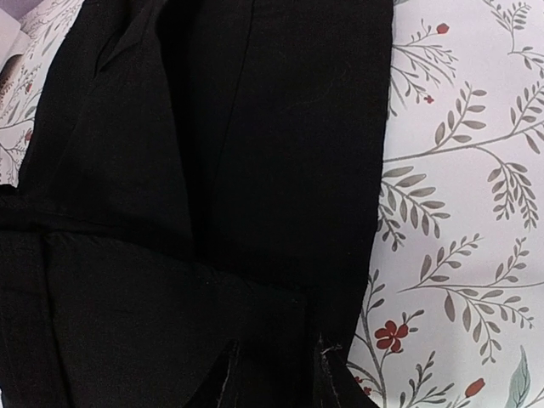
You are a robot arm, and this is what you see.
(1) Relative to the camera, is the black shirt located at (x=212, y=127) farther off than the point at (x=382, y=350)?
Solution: Yes.
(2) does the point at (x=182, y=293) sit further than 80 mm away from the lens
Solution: Yes.
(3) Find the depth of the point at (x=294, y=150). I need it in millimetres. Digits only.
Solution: 114
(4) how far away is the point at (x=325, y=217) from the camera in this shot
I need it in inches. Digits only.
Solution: 4.2
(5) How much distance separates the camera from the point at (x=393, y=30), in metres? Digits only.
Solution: 0.115
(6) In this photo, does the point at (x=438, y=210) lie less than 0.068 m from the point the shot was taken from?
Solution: No.
